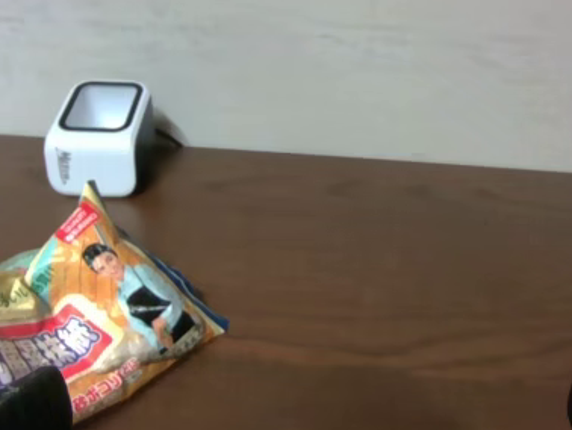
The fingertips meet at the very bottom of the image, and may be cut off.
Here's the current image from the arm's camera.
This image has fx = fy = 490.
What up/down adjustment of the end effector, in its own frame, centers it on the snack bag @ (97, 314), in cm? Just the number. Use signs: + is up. -8.9
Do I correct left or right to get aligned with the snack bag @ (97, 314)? left
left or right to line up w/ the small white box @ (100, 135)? left
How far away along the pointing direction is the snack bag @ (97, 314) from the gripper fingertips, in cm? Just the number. 16.2
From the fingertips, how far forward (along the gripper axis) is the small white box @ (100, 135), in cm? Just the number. 38.8
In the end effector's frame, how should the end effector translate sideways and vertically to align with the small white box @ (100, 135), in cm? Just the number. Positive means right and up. (-20.3, -4.1)
